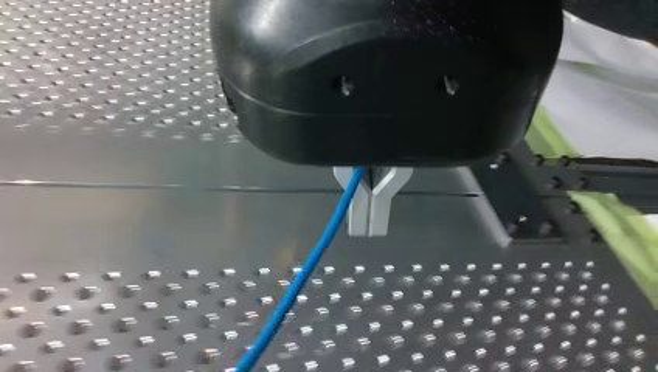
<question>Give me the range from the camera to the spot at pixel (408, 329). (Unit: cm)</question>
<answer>That's 27.1 cm.</answer>
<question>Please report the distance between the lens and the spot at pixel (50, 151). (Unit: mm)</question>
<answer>306 mm.</answer>
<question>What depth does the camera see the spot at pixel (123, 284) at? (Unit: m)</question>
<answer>Roughly 0.250 m from the viewpoint.</answer>
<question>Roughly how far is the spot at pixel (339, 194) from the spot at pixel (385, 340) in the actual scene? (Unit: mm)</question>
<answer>Best guess: 115 mm.</answer>
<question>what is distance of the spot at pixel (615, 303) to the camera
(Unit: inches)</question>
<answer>12.8 in, roughly.</answer>
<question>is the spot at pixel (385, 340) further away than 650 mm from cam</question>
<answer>no</answer>
